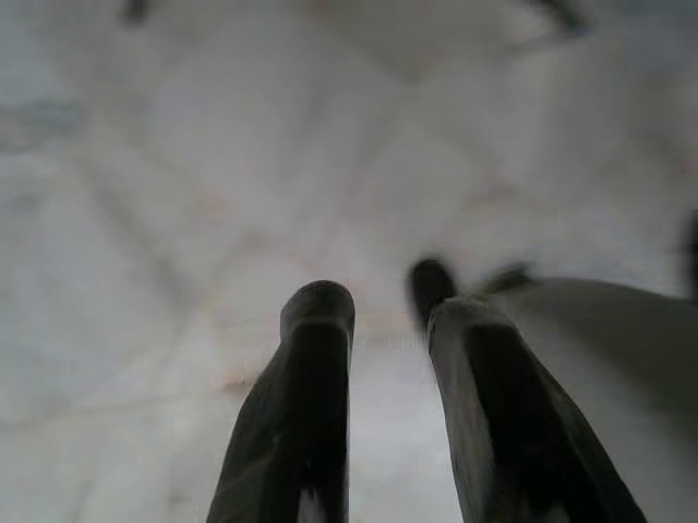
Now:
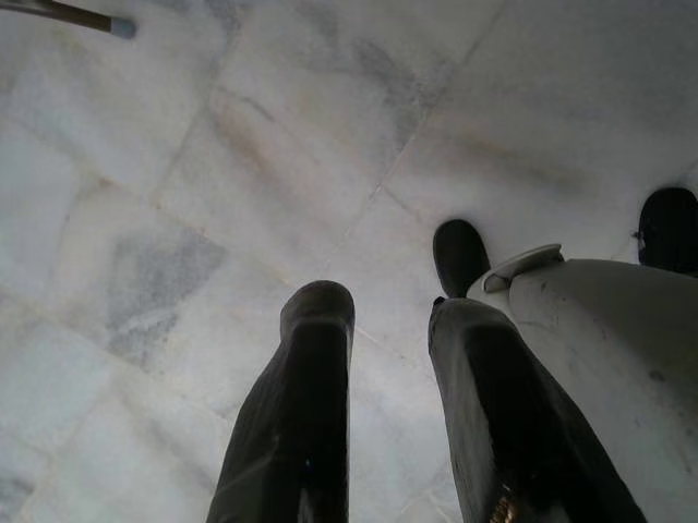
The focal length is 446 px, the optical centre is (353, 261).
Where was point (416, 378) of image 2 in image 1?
[379, 386]
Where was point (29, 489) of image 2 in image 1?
out of view
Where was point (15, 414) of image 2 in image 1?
out of view
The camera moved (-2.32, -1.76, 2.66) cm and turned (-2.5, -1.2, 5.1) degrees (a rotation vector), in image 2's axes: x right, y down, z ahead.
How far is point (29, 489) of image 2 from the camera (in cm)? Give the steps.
Match in image 1: out of view, so can't triangulate
Depth by eye ≈ 78.6 cm
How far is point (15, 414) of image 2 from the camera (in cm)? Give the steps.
Match in image 1: out of view, so can't triangulate
Depth by eye ≈ 76.4 cm
